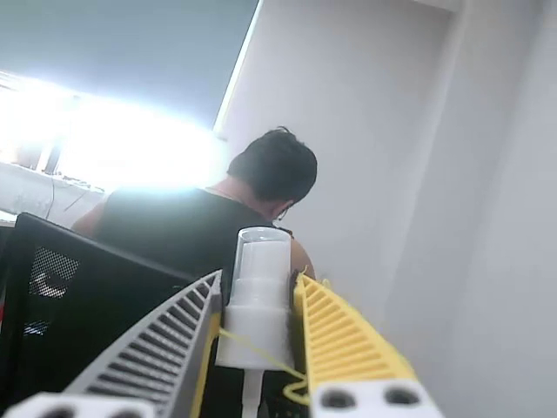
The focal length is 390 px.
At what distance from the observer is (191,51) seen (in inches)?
81.61

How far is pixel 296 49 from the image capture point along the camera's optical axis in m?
2.023

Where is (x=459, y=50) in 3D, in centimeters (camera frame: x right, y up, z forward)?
(81.9, 66.3, 170.6)

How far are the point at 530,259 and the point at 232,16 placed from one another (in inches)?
69.06

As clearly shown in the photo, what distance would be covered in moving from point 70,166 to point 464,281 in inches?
74.52

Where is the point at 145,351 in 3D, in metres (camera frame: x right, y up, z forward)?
(-0.028, -0.033, 0.090)

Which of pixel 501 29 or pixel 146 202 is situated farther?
pixel 501 29

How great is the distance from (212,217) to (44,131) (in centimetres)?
175.2

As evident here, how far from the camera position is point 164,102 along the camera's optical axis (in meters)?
2.045

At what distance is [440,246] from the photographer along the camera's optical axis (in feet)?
5.114

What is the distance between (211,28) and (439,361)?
185.5cm

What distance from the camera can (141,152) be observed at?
2.024 m

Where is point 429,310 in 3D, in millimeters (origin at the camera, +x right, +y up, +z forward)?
(608, -400, 1499)

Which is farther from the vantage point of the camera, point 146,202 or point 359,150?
point 359,150

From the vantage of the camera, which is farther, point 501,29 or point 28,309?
point 501,29

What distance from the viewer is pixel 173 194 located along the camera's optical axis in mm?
764

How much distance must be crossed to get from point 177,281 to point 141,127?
166.8 centimetres

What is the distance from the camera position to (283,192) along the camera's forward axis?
0.839 m

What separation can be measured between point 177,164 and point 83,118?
571 millimetres

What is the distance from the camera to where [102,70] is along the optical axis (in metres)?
2.076

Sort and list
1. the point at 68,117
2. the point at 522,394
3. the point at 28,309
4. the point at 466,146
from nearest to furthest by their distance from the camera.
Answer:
the point at 28,309
the point at 522,394
the point at 466,146
the point at 68,117

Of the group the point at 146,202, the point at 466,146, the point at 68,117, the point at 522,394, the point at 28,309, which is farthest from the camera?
the point at 68,117

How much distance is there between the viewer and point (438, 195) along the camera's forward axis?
1640 mm
